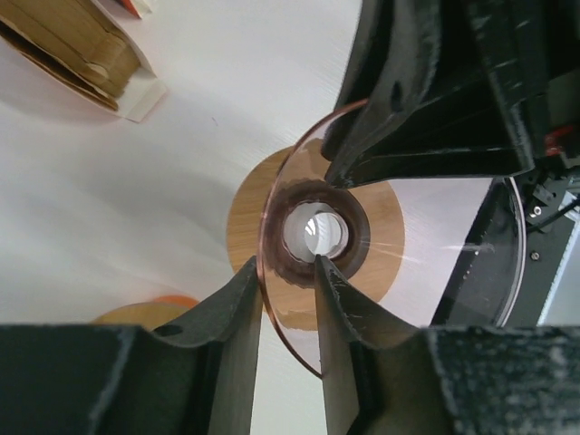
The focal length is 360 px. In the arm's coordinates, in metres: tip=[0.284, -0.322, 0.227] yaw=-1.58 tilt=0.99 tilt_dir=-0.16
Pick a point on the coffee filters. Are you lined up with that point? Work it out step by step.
Coffee filters: at (63, 41)
Where the gripper would land, going straight down: (246, 256)
Gap right in the picture ≈ -0.145 m
Gap up in the picture ≈ 0.165 m
Picture right, in the arm's axes = (cos(yaw), sin(yaw)) = (cos(-1.58), sin(-1.58)) = (-0.009, -1.000)
Picture up, in the arm's axes = (-sin(yaw), cos(yaw)) = (1.000, -0.009)
Move = gap right * picture right + gap up * picture up = -0.145 * (-0.009, -1.000) + 0.165 * (1.000, -0.009) = (0.166, 0.144) m
New position = tip + move = (0.284, -0.322) + (0.166, 0.144) = (0.450, -0.178) m
Length of the move = sqrt(0.166^2 + 0.144^2) = 0.220 m
Lined up (within 0.02 m)? 0.220 >= 0.02, so no
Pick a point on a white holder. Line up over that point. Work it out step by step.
White holder: at (140, 99)
Where the gripper would land, going straight down: (246, 256)
Gap right in the picture ≈ -0.103 m
Gap up in the picture ≈ 0.154 m
Picture right, in the arm's axes = (cos(yaw), sin(yaw)) = (cos(-1.58), sin(-1.58)) = (-0.009, -1.000)
Picture up, in the arm's axes = (-sin(yaw), cos(yaw)) = (1.000, -0.009)
Move = gap right * picture right + gap up * picture up = -0.103 * (-0.009, -1.000) + 0.154 * (1.000, -0.009) = (0.155, 0.102) m
New position = tip + move = (0.284, -0.322) + (0.155, 0.102) = (0.439, -0.220) m
Length of the move = sqrt(0.155^2 + 0.102^2) = 0.186 m
Lined up before the move (within 0.02 m)? 0.186 >= 0.02, so no
